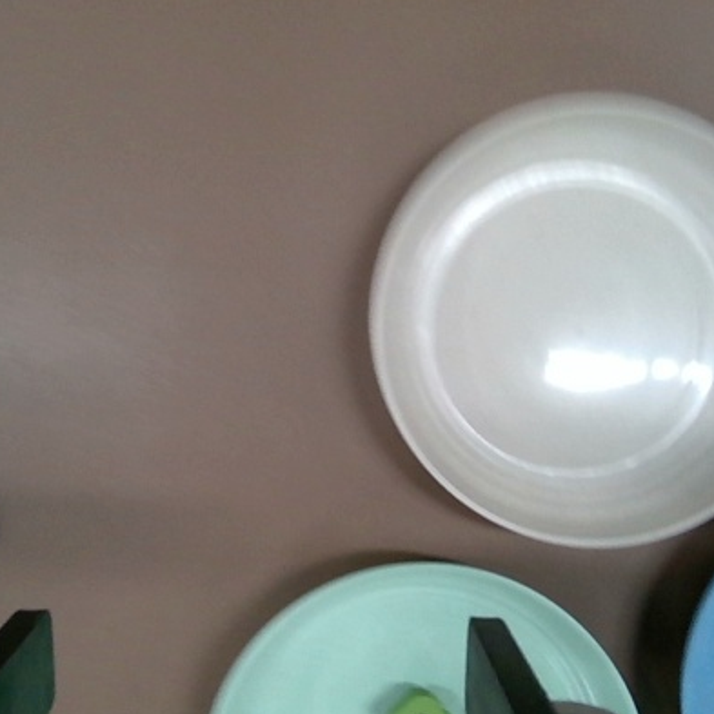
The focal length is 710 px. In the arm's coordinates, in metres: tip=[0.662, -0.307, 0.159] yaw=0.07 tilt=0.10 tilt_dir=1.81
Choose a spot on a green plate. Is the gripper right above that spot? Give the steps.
Green plate: at (306, 698)
Where the gripper would land: (290, 525)
Offset right in the image: about 0.006 m
Offset up in the image: about -0.078 m
Image right, in the arm's axes = (cos(yaw), sin(yaw)) = (cos(0.07), sin(0.07)) = (0.998, 0.070)
Image up, in the arm's axes = (-sin(yaw), cos(yaw)) = (-0.070, 0.998)
Move = offset right * image right + offset up * image up = 0.006 * (0.998, 0.070) + (-0.078) * (-0.070, 0.998) = (0.011, -0.077) m
Target = tip + move = (0.662, -0.307) + (0.011, -0.077) = (0.673, -0.384) m
Distance to move = sqrt(0.011^2 + (-0.077)^2) = 0.078 m
Lined up (within 0.02 m)? 0.078 >= 0.02, so no
